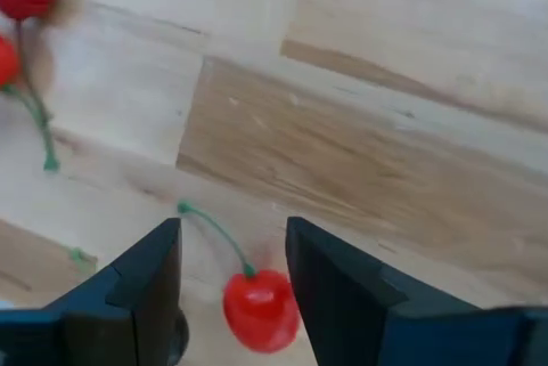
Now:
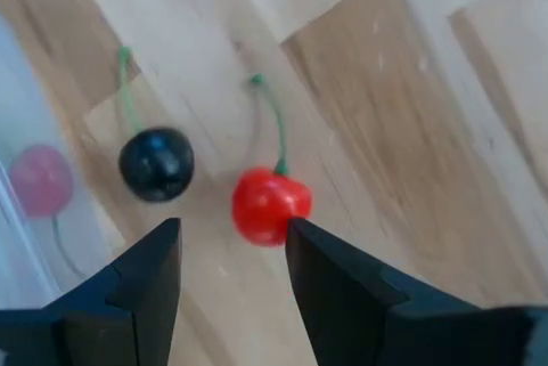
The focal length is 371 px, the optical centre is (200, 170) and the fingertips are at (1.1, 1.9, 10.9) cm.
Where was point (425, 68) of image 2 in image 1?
[299, 101]
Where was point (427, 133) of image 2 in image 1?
[349, 147]
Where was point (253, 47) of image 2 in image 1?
[159, 184]
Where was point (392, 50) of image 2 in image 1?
[261, 107]
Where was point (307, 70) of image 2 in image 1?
[210, 170]
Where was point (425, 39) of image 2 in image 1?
[278, 80]
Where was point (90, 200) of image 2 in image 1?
out of view
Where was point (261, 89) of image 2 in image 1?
[192, 212]
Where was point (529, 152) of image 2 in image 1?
[448, 98]
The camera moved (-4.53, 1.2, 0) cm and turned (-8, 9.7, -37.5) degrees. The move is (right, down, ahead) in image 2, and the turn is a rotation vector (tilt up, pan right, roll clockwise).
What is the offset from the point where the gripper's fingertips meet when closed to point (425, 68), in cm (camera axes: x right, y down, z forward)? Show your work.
Match in image 1: (299, 101)
Lens distortion: small
Corrected for the turn = (299, 101) rotated by (8, -9.7, 37.5) degrees = (277, 108)
Shift in x = 277 − 425 = -148 px
Pixels from centre = 277 − 200 = 77 px
Depth = (focal length × move right − pixels from centre × move ahead) ÷ shift = (371 × (-4.53) − 77 × 0) ÷ (-148) = (-1680.63 − 0) ÷ (-148) = -1680.63 ÷ (-148) = 11.4 cm
Right of the camera = (x − centre x) × depth ÷ focal length = (425 − 200) × 11.4 ÷ 371 = 6.9 cm
Down from the camera = (y − centre y) × depth ÷ focal length = (68 − 170) × 11.4 ÷ 371 = -3.1 cm
Offset = (right, down, depth) − fingertips = (6.9, -3.1, 11.4) − (1.1, 1.9, 10.9) = (5.8, -5.0, 0.5) cm
Would closing now pinch that exact spot? no
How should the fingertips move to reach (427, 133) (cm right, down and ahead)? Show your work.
Match in image 1: (349, 147)
Lens distortion: small
Corrected for the turn = (349, 147) rotated by (8, -9.7, 37.5) degrees = (284, 173)
Shift in x = 284 − 427 = -143 px
Pixels from centre = 284 − 200 = 84 px
Depth = (focal length × move right − pixels from centre × move ahead) ÷ shift = (371 × (-4.53) − 84 × 0) ÷ (-143) = (-1680.63 − 0) ÷ (-143) = -1680.63 ÷ (-143) = 11.8 cm
Right of the camera = (x − centre x) × depth ÷ focal length = (427 − 200) × 11.8 ÷ 371 = 7.2 cm
Down from the camera = (y − centre y) × depth ÷ focal length = (133 − 170) × 11.8 ÷ 371 = -1.2 cm
Offset = (right, down, depth) − fingertips = (7.2, -1.2, 11.8) − (1.1, 1.9, 10.9) = (6.1, -3.1, 0.9) cm
Would closing now pinch that exact spot? no
